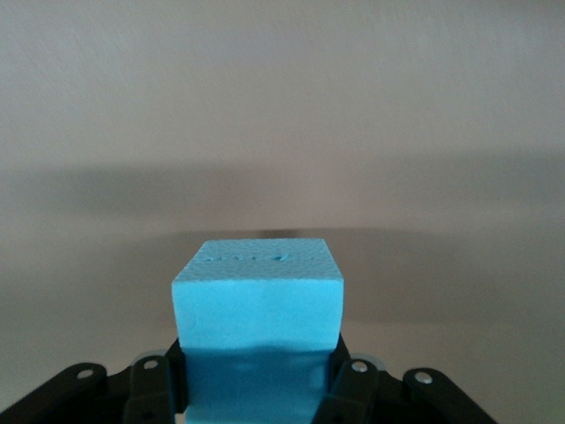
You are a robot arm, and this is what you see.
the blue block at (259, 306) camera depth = 11 centimeters
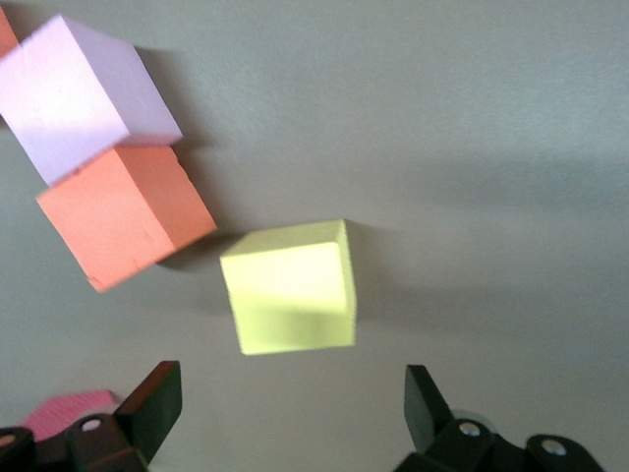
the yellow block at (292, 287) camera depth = 20 centimeters
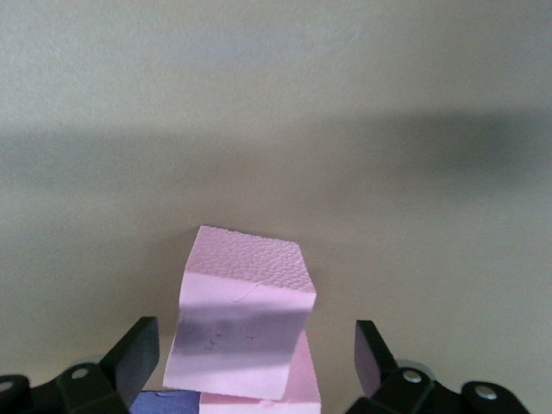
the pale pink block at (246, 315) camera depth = 15 centimeters
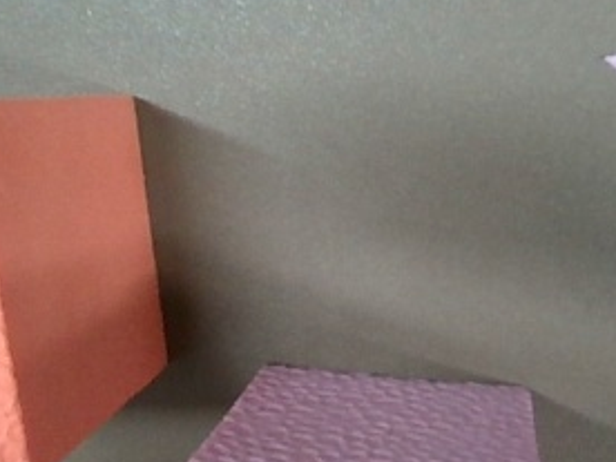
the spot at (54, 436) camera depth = 15 centimeters
